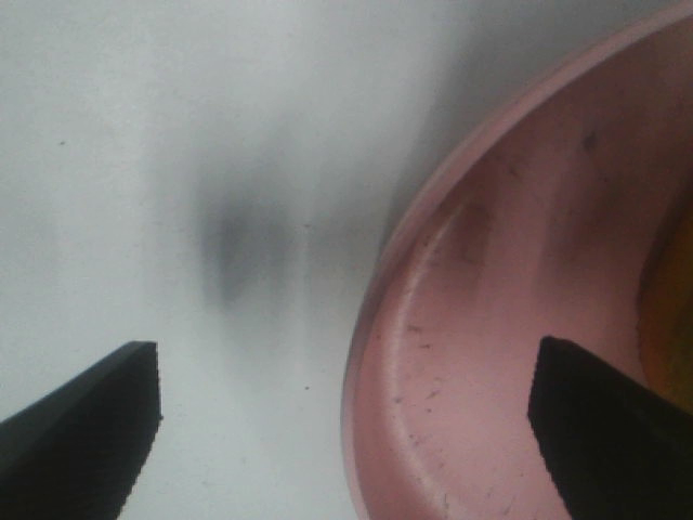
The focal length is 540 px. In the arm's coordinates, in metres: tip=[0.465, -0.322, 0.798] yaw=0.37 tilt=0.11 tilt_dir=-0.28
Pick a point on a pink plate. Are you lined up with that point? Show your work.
Pink plate: at (455, 358)
Where the gripper would land: (334, 296)
Gap right in the picture ≈ 0.034 m
Gap up in the picture ≈ -0.015 m
Picture right, in the arm's axes = (cos(yaw), sin(yaw)) = (cos(0.37), sin(0.37)) = (0.932, 0.362)
Picture up, in the arm's axes = (-sin(yaw), cos(yaw)) = (-0.362, 0.932)
Move = gap right · picture right + gap up · picture up = 0.034 · (0.932, 0.362) + (-0.015) · (-0.362, 0.932) = (0.037, -0.002) m
Target = tip + move = (0.465, -0.322) + (0.037, -0.002) = (0.502, -0.324) m
Length of the move = √(0.037² + (-0.002)²) = 0.037 m
Lined up (within 0.02 m)? 0.037 ≥ 0.02, so no
